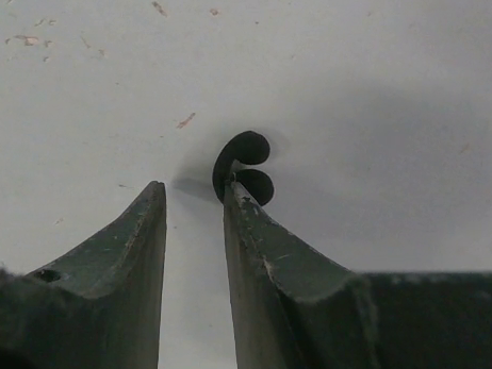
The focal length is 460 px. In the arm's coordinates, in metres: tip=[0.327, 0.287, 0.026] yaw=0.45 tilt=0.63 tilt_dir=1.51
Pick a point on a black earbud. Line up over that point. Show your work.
Black earbud: pixel (246, 149)
Going straight down, the gripper lands at: (182, 176)
Error right in the image ≈ 0.024 m
Error up in the image ≈ 0.007 m
Image right, in the arm's axes = (cos(yaw), sin(yaw)) = (cos(0.45), sin(0.45)) = (0.900, 0.435)
Image up, in the arm's axes = (-sin(yaw), cos(yaw)) = (-0.435, 0.900)
Move = error right · image right + error up · image up = 0.024 · (0.900, 0.435) + 0.007 · (-0.435, 0.900) = (0.019, 0.017) m
New position = tip + move = (0.327, 0.287) + (0.019, 0.017) = (0.346, 0.304) m
Length of the move = √(0.019² + 0.017²) = 0.025 m
Lined up before moving (within 0.02 m)? 0.025 ≥ 0.02, so no
